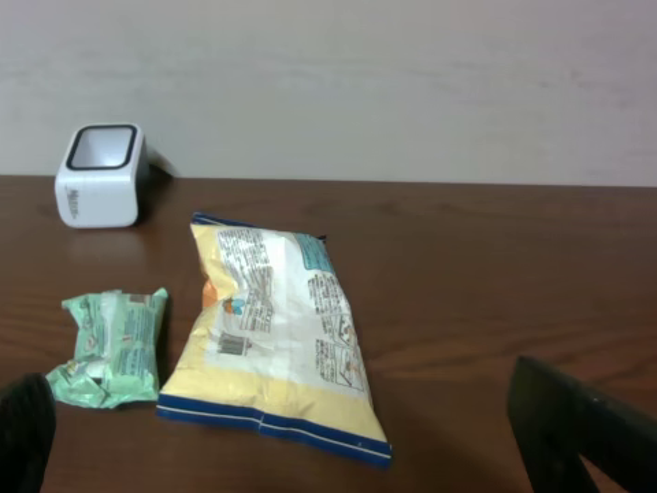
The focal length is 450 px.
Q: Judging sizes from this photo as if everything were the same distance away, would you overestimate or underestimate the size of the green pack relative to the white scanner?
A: overestimate
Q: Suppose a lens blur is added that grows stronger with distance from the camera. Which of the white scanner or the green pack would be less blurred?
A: the green pack
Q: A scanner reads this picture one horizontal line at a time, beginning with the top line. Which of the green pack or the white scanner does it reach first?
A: the white scanner
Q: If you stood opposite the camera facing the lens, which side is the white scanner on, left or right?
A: right
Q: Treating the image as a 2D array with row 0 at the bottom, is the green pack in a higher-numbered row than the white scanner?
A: no
